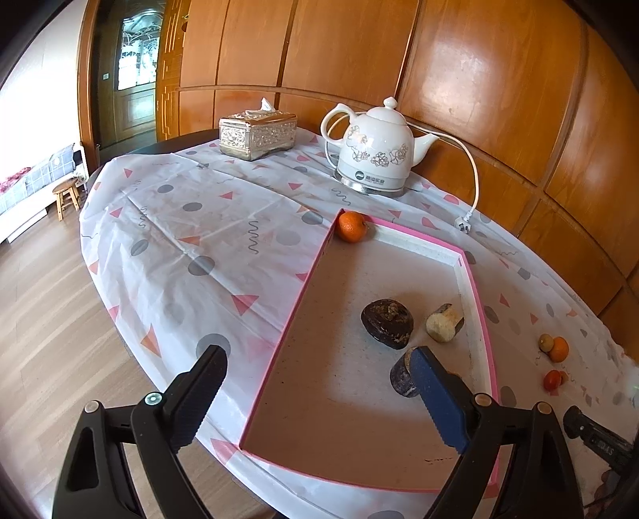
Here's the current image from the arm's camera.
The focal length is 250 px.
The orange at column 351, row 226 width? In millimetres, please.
~36 millimetres
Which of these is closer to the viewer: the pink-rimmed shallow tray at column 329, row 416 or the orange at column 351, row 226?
the pink-rimmed shallow tray
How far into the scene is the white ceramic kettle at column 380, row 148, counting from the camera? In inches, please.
~14.9 inches
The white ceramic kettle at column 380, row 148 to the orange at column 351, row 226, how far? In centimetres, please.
~20.3 centimetres
